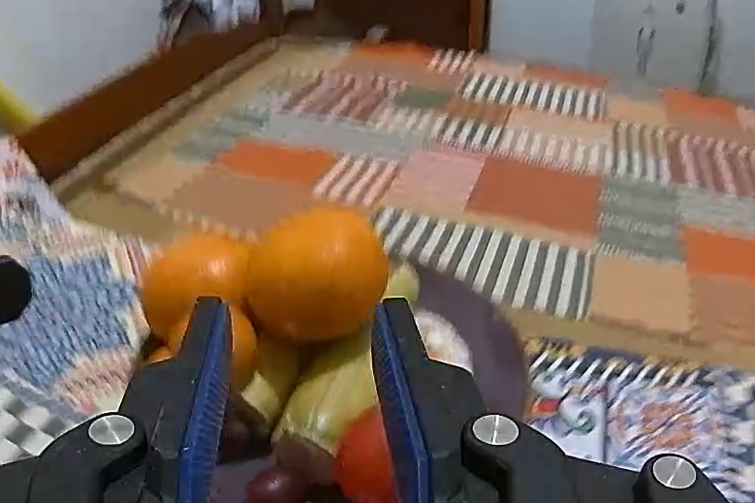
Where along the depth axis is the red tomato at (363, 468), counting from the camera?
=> 19.2 cm
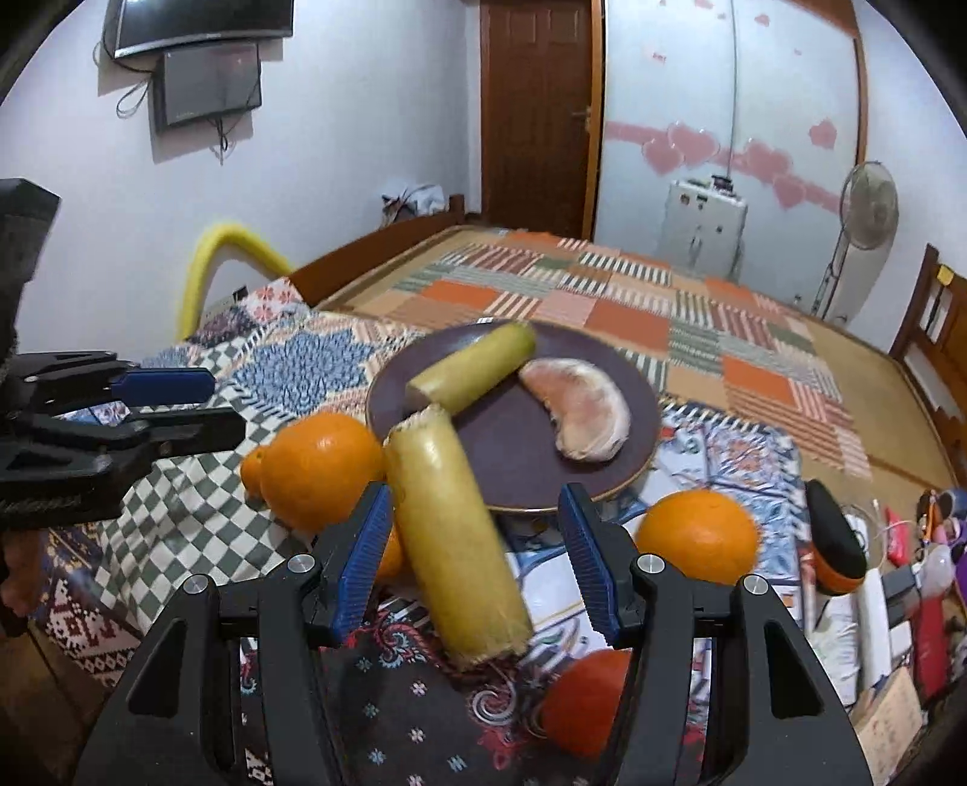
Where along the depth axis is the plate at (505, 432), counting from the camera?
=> 23.6 cm
